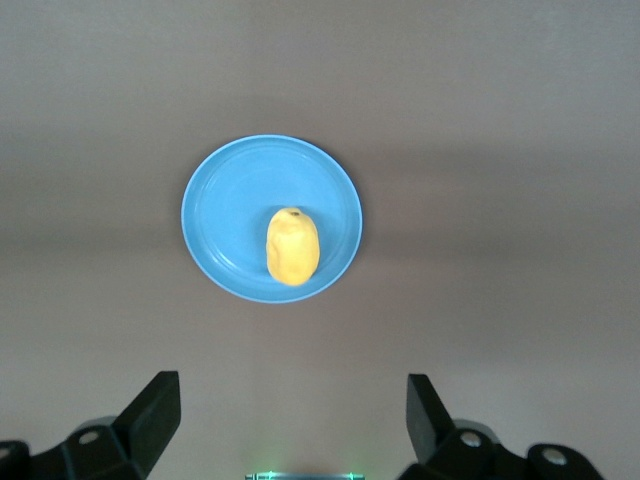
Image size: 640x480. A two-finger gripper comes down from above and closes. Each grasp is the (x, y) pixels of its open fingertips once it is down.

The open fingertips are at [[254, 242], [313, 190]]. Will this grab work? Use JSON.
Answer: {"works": false, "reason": "slips"}

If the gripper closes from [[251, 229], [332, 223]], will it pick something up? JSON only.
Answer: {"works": true}

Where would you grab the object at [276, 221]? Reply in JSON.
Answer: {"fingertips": [[259, 241], [327, 246]]}

